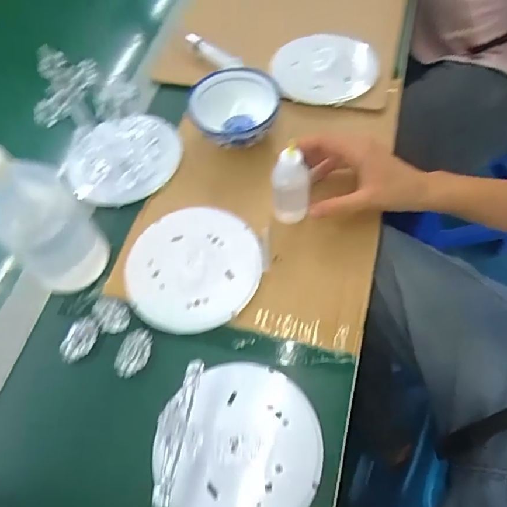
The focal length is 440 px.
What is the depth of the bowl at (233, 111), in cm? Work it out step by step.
Opposite edges: (187, 106), (279, 106)
Actual size ≈ 10.2 cm
Size in the image = 279 − 187 = 92 px
Distance from the camera = focal length × actual size ÷ size in the image = 440 × 10.2 ÷ 92 = 48.8 cm
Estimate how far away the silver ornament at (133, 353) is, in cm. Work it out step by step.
Opposite edges: (144, 328), (124, 378)
Actual size ≈ 4.7 cm
Size in the image = √((144 − 124)² + (378 − 328)²) = 54 px
Distance from the camera = focal length × actual size ÷ size in the image = 440 × 4.7 ÷ 54 = 38.3 cm
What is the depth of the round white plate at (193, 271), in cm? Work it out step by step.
Opposite edges: (123, 271), (263, 271)
Actual size ≈ 13.5 cm
Size in the image = 263 − 123 = 140 px
Distance from the camera = focal length × actual size ÷ size in the image = 440 × 13.5 ÷ 140 = 42.4 cm
